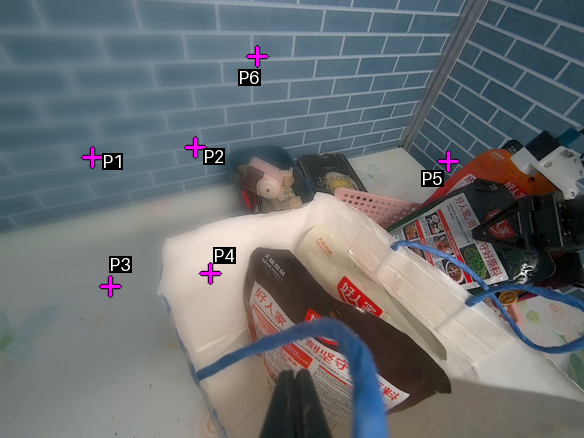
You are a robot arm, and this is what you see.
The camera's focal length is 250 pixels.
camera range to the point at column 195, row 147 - 573 mm
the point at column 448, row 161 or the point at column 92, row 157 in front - The point at column 92, row 157
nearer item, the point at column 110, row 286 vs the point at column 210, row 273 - The point at column 210, row 273
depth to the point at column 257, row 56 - 508 mm
